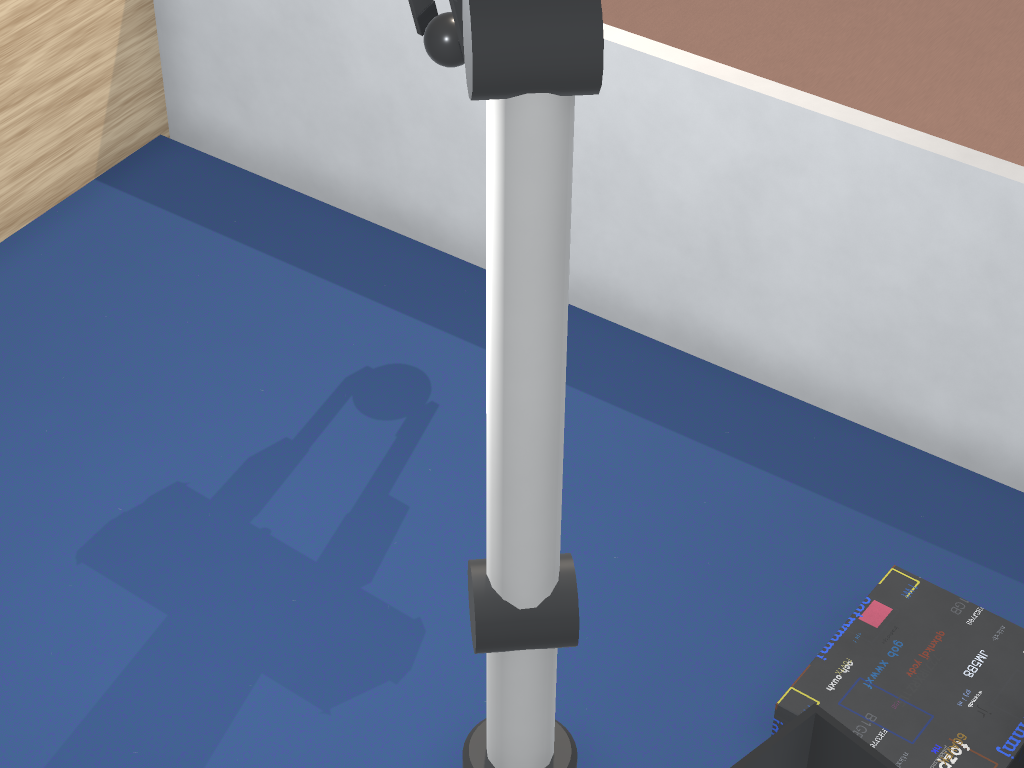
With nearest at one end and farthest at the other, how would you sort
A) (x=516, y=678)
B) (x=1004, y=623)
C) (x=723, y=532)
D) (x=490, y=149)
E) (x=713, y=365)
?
(x=490, y=149) < (x=516, y=678) < (x=1004, y=623) < (x=723, y=532) < (x=713, y=365)

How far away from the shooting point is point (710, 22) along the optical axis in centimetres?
388.3

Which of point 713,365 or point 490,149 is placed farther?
point 713,365

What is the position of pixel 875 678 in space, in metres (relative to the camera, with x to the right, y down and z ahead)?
(0.242, 0.196, 1.324)

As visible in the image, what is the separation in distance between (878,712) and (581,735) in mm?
198

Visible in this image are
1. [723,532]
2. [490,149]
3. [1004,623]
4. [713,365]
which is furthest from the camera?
[713,365]

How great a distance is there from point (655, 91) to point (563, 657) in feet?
1.48

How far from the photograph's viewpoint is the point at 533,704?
1227mm

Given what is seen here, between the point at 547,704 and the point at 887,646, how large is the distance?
25.8 centimetres

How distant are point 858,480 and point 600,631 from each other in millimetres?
259

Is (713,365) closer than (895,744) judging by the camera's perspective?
No

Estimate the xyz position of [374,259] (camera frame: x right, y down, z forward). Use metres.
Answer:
(-0.121, -0.109, 1.747)

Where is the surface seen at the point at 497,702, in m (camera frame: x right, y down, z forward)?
(-0.009, 0.197, 1.232)

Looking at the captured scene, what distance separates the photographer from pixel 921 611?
1371mm

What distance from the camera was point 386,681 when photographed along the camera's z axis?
4.513 ft

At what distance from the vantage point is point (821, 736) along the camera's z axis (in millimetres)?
1207

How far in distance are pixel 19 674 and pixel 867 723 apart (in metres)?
0.58

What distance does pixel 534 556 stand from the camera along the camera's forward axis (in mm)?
1143

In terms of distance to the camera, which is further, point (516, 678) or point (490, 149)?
point (516, 678)

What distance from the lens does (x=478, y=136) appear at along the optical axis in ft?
5.53

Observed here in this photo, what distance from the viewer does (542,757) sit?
126.6 cm

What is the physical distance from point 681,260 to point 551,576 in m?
0.53

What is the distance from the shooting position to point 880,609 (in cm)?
137.2
